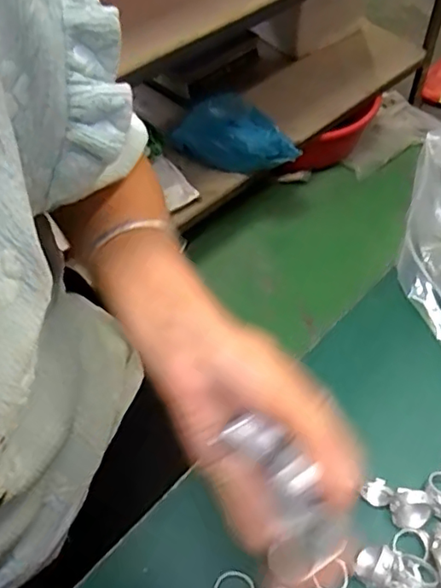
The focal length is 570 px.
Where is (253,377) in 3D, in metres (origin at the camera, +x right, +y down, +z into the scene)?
(0.017, 0.041, 0.284)

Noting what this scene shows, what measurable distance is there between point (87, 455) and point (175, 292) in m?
0.188

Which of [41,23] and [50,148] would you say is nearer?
[41,23]

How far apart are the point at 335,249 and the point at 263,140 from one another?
413 millimetres

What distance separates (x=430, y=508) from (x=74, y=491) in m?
0.247

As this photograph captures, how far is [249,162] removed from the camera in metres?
1.248

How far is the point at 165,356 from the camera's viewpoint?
30.7 cm

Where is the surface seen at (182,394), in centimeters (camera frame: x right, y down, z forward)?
(-2.0, 5.3, 30.3)

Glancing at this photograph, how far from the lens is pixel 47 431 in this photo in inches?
13.43

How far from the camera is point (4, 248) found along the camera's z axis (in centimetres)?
23.8

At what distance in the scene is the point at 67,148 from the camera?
0.925ft

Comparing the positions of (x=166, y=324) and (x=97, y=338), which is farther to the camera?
(x=97, y=338)

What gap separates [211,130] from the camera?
1.265 metres

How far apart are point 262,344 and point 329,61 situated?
139.8 centimetres

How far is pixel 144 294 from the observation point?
0.321 metres

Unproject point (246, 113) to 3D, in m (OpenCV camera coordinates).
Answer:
(0.062, -0.419, 1.317)

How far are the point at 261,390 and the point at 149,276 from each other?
9.5cm

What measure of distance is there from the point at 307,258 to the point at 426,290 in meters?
1.101

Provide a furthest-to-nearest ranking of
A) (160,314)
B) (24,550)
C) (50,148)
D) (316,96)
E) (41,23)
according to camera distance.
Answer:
(316,96) → (24,550) → (160,314) → (50,148) → (41,23)

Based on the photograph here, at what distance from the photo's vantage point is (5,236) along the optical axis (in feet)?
0.779

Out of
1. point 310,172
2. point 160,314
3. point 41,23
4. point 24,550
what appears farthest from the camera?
point 310,172

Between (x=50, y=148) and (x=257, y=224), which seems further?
(x=257, y=224)

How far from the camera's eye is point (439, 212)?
396mm
